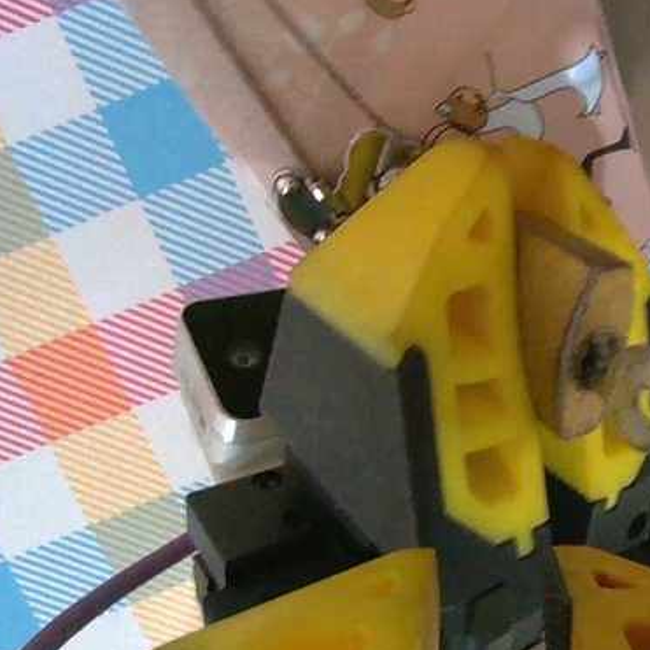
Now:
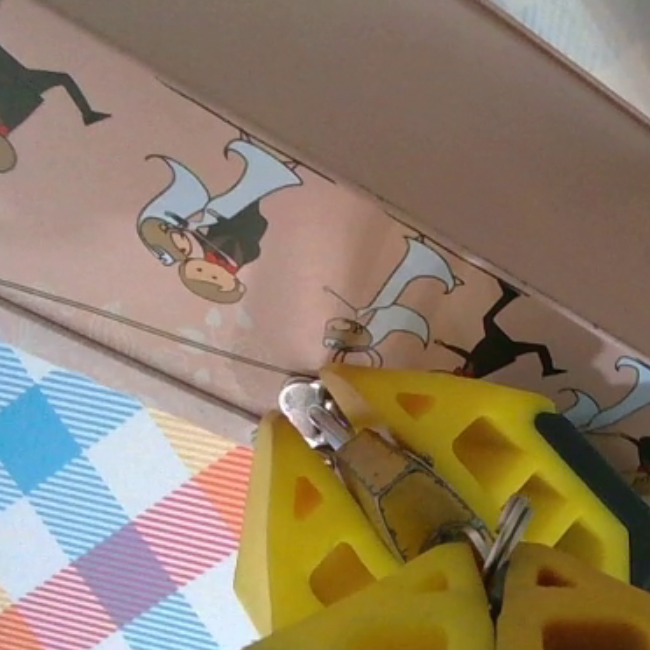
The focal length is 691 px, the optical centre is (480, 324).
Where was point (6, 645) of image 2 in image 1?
out of view
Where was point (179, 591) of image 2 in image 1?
out of view
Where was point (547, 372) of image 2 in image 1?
moved
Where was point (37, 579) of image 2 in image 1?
out of view
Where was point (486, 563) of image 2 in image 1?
on the gripper
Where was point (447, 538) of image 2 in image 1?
on the gripper
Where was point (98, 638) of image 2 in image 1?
out of view
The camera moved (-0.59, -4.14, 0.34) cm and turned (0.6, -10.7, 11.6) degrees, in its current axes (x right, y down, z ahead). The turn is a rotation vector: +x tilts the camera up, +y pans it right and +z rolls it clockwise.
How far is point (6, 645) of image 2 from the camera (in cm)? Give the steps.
In image 1: out of view, so can't triangulate
Depth by eye ≈ 75.5 cm
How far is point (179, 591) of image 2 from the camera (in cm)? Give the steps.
In image 1: out of view, so can't triangulate
Depth by eye ≈ 71.8 cm
